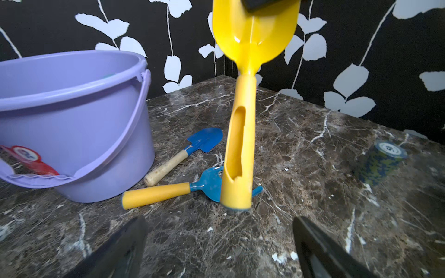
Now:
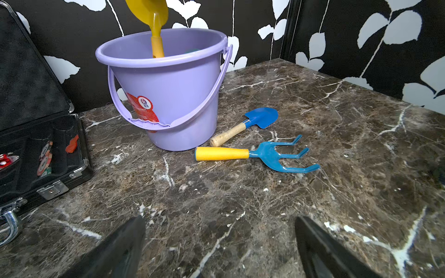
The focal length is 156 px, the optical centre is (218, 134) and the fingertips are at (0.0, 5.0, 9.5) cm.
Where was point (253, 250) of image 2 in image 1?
out of view
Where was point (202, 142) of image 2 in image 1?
[136, 182]
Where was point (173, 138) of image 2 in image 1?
[91, 186]
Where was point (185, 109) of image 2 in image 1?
[95, 152]
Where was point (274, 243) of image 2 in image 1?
out of view
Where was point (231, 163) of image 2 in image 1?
[170, 203]
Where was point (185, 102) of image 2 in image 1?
[93, 143]
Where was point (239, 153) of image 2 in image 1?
[177, 190]
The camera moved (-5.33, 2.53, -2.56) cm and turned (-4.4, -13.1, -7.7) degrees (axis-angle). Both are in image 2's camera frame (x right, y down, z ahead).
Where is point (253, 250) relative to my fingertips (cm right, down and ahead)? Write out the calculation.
Match in image 1: out of view, so can't triangulate
Depth by eye ~ 19.6 cm
Right of the camera ~ 4.4 cm
Down from the camera ~ 13.6 cm
From the fingertips = (right, down, depth) - fingertips = (4.4, 13.6, 19.6) - (0.0, 5.0, 9.5) = (4.4, 8.6, 10.1) cm
Between the fingers? no
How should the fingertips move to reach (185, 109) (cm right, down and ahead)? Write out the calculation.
Match in image 1: (95, 152)
Lens distortion: small
With the camera's turn undone = (95, 152) rotated by (4.4, 13.1, 7.7) degrees = (145, 126)
Disparity in x = 145 - 185 = -40 px
Pixels from centre = 145 - 218 = -73 px
Depth = (focal length * move right - pixels from centre * move ahead) / disparity = (156 * (-5.33) - (-73) * (-2.56)) / (-40) = (-831.48 - 186.88) / (-40) = -1018.36 / (-40) = 25.5 cm
Right of the camera ~ -5.4 cm
Down from the camera ~ -3.8 cm
From the fingertips = (right, down, depth) - fingertips = (-5.4, -3.8, 25.5) - (0.0, 5.0, 9.5) = (-5.4, -8.8, 16.0) cm
Between the fingers? no
